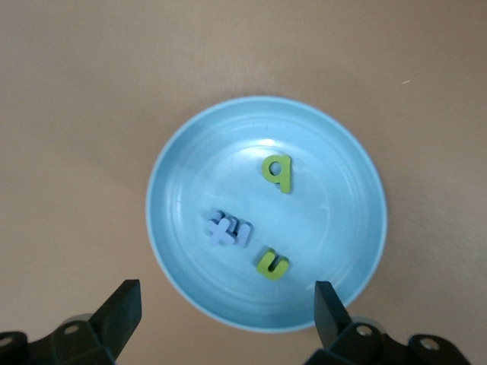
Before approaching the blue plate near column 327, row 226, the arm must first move 8.1 centimeters right and 1.9 centimeters up.
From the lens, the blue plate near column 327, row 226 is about 25.4 centimeters away.
